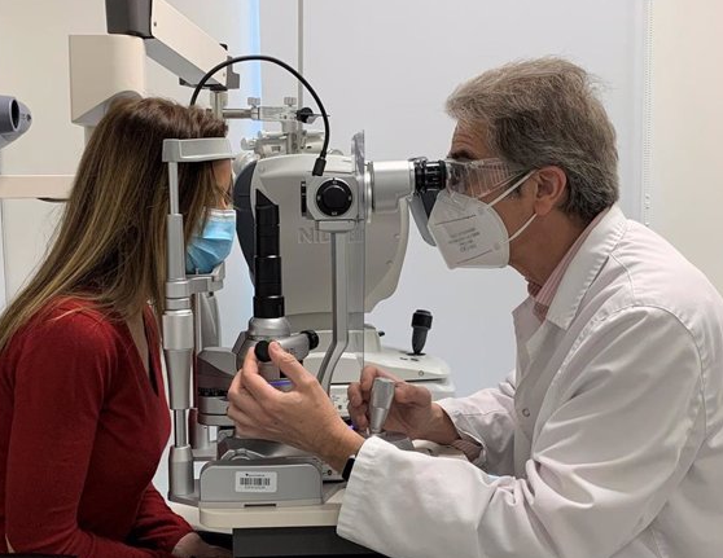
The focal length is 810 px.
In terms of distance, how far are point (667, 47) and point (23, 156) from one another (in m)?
1.86

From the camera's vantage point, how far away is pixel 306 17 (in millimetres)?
2313

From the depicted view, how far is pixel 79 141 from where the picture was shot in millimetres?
2283

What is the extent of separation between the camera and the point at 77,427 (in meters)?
1.00

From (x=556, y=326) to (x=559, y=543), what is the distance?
306 millimetres

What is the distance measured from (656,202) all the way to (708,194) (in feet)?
0.48

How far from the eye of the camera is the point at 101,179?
112 centimetres

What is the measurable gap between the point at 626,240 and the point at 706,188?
145 centimetres

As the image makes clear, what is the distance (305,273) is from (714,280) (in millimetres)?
1555

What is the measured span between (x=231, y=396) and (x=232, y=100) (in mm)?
1538

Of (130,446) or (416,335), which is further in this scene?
(416,335)

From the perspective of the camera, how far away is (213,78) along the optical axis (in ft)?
4.61

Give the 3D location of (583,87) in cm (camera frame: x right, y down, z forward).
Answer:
(31, -27, 113)

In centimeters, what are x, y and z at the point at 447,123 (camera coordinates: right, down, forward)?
(25, -46, 236)

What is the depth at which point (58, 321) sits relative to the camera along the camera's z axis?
101cm

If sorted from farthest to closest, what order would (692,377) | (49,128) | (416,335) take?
(49,128) → (416,335) → (692,377)

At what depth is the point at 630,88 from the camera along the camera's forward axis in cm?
237

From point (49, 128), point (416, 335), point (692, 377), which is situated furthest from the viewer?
point (49, 128)

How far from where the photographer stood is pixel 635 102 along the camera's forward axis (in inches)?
93.3

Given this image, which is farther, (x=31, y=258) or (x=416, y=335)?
(x=31, y=258)

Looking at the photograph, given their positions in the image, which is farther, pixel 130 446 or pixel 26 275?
pixel 26 275

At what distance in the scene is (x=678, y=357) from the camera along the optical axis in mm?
943

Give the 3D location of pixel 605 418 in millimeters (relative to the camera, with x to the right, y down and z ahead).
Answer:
(282, 161, 943)
